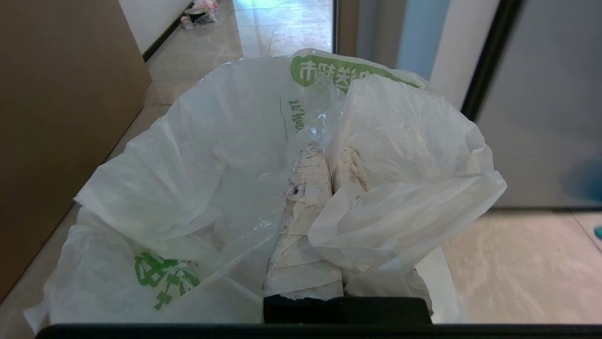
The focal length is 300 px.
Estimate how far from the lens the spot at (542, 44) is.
58.6 cm
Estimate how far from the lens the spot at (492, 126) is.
72.0 cm
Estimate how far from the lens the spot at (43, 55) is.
95.3 cm
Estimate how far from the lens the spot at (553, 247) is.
84.1 cm
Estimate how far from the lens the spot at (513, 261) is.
81.8 cm
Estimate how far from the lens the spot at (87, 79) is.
113.4 cm
